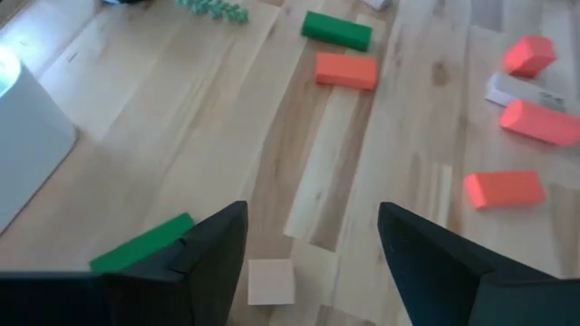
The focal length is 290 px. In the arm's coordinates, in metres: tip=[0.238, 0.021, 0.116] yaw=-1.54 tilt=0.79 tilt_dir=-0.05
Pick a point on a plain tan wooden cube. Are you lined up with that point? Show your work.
Plain tan wooden cube: at (270, 282)
Going straight down, the gripper lands at: (292, 261)
Error right in the picture ≈ -0.016 m
Error up in the picture ≈ -0.015 m
Picture right, in the arm's axes = (cos(yaw), sin(yaw)) = (cos(-1.54), sin(-1.54)) = (0.031, -1.000)
Picture up, in the arm's axes = (-sin(yaw), cos(yaw)) = (1.000, 0.031)
Move = error right × picture right + error up × picture up = -0.016 × (0.031, -1.000) + (-0.015) × (1.000, 0.031) = (-0.015, 0.016) m
Target = tip + move = (0.238, 0.021) + (-0.015, 0.016) = (0.223, 0.037) m
Length of the move = √((-0.015)² + 0.016²) = 0.022 m
Lined up (within 0.02 m)? 0.022 ≥ 0.02, so no
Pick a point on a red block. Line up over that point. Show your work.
Red block: at (530, 55)
Going straight down, the gripper lands at: (292, 261)
Error right in the picture ≈ 0.248 m
Error up in the picture ≈ 0.206 m
Picture right, in the arm's axes = (cos(yaw), sin(yaw)) = (cos(-1.54), sin(-1.54)) = (0.031, -1.000)
Picture up, in the arm's axes = (-sin(yaw), cos(yaw)) = (1.000, 0.031)
Move = error right × picture right + error up × picture up = 0.248 × (0.031, -1.000) + 0.206 × (1.000, 0.031) = (0.214, -0.242) m
Target = tip + move = (0.238, 0.021) + (0.214, -0.242) = (0.452, -0.221) m
Length of the move = √(0.214² + (-0.242)²) = 0.323 m
Already lined up (within 0.02 m)? 0.323 ≥ 0.02, so no
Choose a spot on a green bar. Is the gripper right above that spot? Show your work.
Green bar: at (327, 28)
Going straight down, the gripper lands at: (292, 261)
Error right in the picture ≈ 0.036 m
Error up in the picture ≈ 0.240 m
Picture right, in the arm's axes = (cos(yaw), sin(yaw)) = (cos(-1.54), sin(-1.54)) = (0.031, -1.000)
Picture up, in the arm's axes = (-sin(yaw), cos(yaw)) = (1.000, 0.031)
Move = error right × picture right + error up × picture up = 0.036 × (0.031, -1.000) + 0.240 × (1.000, 0.031) = (0.241, -0.029) m
Target = tip + move = (0.238, 0.021) + (0.241, -0.029) = (0.479, -0.008) m
Length of the move = √(0.241² + (-0.029)²) = 0.243 m
Lined up (within 0.02 m)? 0.243 ≥ 0.02, so no
